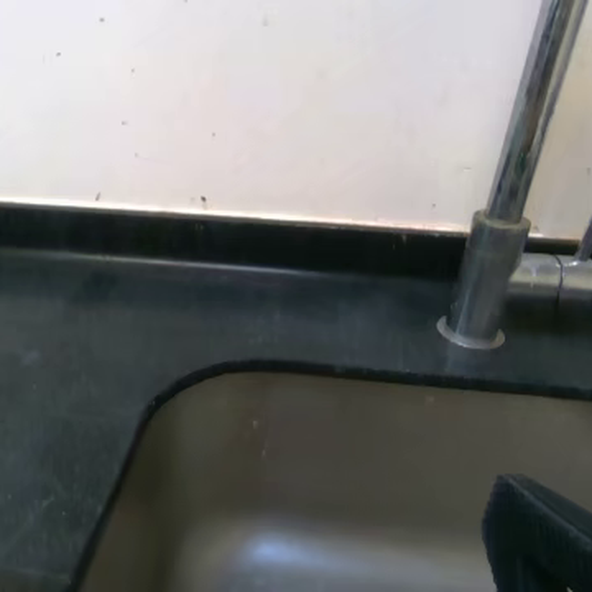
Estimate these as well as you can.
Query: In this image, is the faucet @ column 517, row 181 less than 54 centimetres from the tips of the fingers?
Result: Yes
